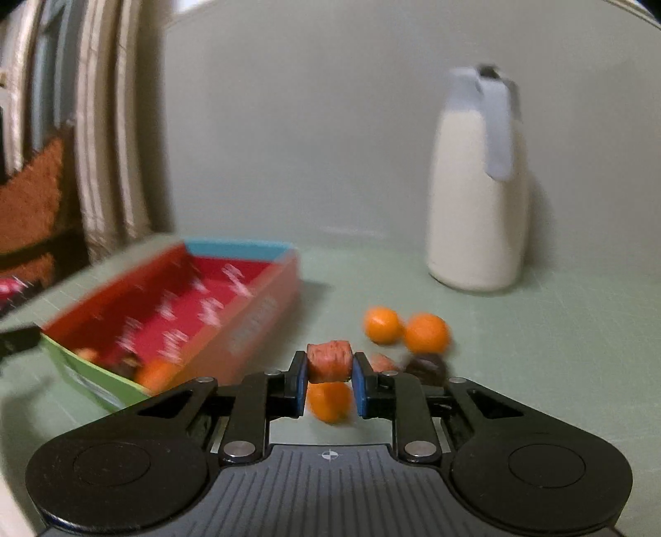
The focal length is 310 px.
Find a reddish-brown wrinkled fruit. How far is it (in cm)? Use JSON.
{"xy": [331, 360], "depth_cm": 12.5}
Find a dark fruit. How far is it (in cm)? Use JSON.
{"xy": [428, 368], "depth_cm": 19.3}
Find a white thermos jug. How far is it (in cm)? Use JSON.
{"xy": [475, 198], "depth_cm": 29.9}
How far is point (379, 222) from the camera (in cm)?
51.7
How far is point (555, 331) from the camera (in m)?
0.262
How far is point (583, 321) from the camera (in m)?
0.272
